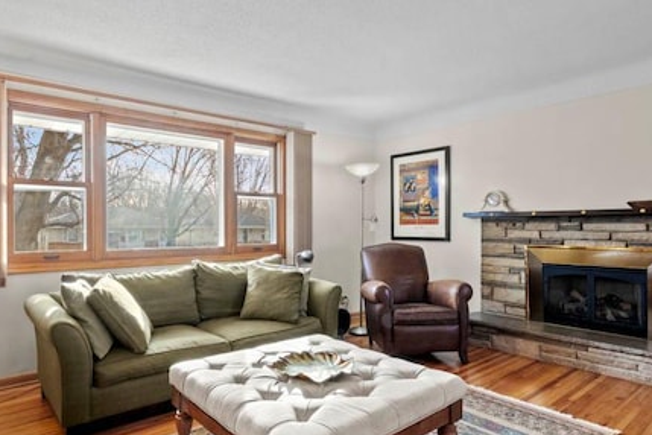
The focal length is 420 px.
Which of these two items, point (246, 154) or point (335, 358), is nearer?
point (335, 358)

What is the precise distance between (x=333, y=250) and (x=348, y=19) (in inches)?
114

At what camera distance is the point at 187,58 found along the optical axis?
3076 mm

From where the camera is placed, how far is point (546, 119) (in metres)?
4.09

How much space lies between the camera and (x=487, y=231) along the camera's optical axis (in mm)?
4423

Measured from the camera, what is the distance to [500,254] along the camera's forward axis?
14.2ft

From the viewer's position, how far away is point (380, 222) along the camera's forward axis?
17.8ft

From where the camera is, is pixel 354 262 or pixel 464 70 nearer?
pixel 464 70

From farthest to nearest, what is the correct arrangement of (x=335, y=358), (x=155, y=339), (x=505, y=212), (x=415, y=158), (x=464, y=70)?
1. (x=415, y=158)
2. (x=505, y=212)
3. (x=464, y=70)
4. (x=155, y=339)
5. (x=335, y=358)

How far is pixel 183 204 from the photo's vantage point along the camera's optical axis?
12.8 ft

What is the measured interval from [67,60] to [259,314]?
235cm

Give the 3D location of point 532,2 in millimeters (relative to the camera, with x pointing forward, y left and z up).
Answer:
(2503, -1140, 1194)

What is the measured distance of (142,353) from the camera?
239 centimetres

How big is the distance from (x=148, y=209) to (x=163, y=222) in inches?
7.3

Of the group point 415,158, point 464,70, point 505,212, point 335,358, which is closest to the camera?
point 335,358

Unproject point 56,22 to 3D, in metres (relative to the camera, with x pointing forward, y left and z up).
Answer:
(2.42, 1.61, 1.17)

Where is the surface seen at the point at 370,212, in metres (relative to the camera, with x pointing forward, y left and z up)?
(5.45, -0.54, 0.06)

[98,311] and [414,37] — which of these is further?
[414,37]

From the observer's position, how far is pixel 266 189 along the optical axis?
15.1 feet

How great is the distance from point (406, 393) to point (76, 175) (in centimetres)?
297

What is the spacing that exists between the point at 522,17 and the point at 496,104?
1.78m

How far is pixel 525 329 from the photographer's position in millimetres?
3803

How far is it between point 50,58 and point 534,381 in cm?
422
